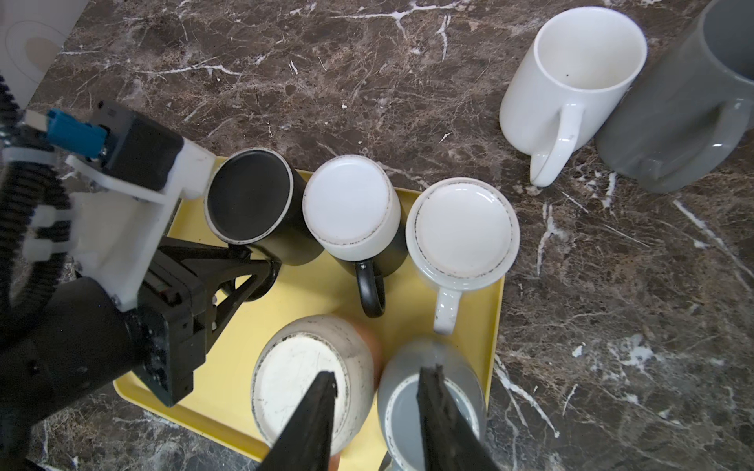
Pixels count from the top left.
Relative to where the hand is now, is the tray at (315, 288) left or right? Left.
Distance and direction, both horizontal and vertical, from the gripper's aim to the white mug at (585, 57)? 20.2 cm right, 11.4 cm up.
In this image, is the grey mug at (679, 123) less than 20 cm from the tips of the fingers? (yes/no) No.
What is the projected distance from the fingertips to the white mug at (585, 57) along the approach direction? Around 23.0 cm.
